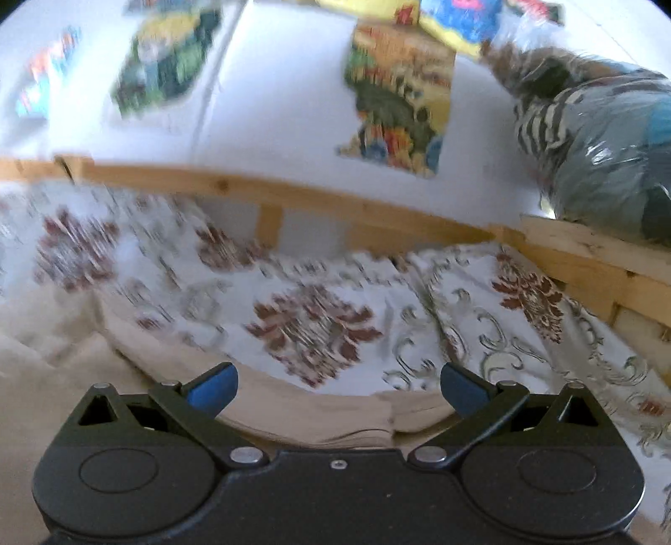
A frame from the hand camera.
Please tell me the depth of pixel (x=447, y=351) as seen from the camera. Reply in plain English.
Its depth is about 37.7 cm.
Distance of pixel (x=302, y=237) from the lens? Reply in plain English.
Pixel (x=302, y=237) sits about 62.8 cm away.
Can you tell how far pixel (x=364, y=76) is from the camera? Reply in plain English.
60.2 cm, roughly.
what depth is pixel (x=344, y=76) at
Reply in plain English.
Roughly 59.8 cm.
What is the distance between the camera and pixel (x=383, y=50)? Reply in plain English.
Estimated at 58.6 cm.
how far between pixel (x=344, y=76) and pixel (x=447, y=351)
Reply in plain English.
That's roughly 62.2 cm.
